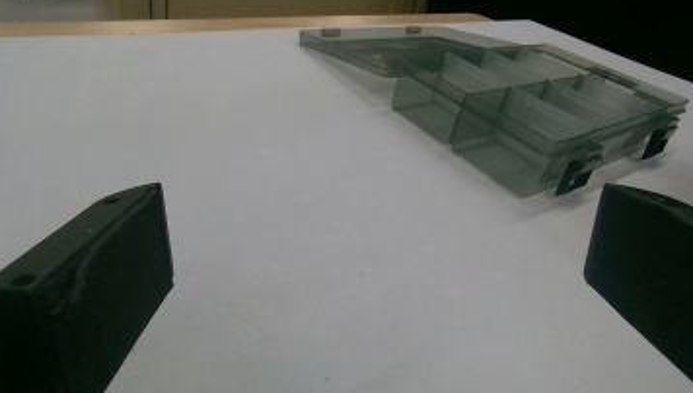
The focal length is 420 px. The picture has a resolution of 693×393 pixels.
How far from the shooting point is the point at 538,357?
0.555 feet

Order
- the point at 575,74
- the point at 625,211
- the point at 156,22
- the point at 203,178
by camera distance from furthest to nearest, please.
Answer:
the point at 156,22 > the point at 575,74 > the point at 203,178 > the point at 625,211

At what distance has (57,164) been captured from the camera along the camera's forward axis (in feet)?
0.681

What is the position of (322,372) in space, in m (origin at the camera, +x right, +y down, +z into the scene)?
(-0.009, 0.061, 0.147)

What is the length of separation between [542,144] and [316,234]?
13.4 centimetres

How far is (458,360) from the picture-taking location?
0.527 ft

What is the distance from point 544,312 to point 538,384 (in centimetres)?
3.8

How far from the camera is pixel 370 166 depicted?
257 mm

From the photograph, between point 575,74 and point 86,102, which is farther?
point 575,74

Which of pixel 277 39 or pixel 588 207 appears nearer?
pixel 588 207

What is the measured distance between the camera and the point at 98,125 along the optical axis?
0.240 meters

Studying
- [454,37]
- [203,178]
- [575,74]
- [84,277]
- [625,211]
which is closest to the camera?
[84,277]

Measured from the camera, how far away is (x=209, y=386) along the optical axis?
0.446 feet

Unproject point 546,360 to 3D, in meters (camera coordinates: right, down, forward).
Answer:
(0.078, 0.064, 0.168)

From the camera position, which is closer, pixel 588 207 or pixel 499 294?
pixel 499 294

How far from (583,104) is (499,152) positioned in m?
0.094

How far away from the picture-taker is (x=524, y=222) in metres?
0.239

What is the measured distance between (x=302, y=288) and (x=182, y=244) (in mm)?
57

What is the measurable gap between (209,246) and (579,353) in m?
0.160

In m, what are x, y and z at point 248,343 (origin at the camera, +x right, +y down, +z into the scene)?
(-0.035, 0.052, 0.150)

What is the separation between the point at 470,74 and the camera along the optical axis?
31.6 centimetres

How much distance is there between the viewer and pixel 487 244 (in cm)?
21.9

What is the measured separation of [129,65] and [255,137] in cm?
13.3
